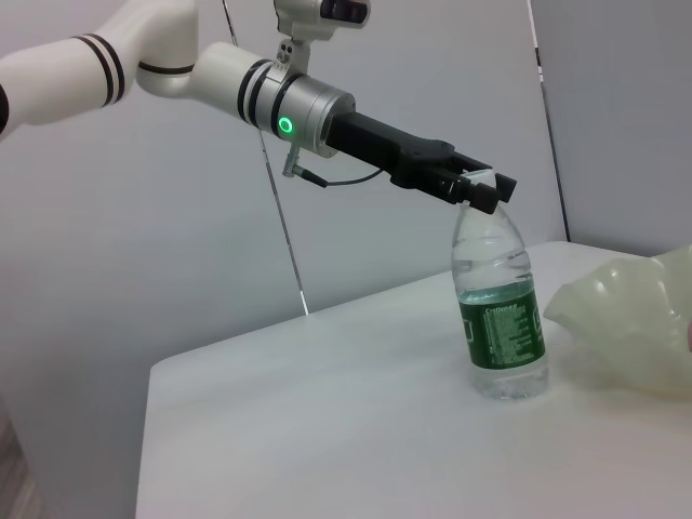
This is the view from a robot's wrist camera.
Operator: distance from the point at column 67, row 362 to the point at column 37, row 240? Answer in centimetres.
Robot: 15.9
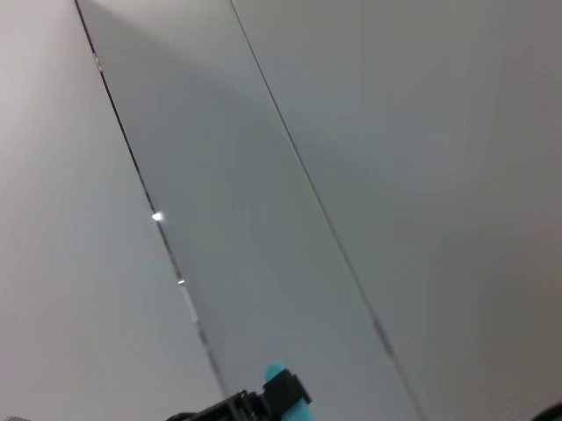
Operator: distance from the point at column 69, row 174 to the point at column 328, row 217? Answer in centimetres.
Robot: 51.7
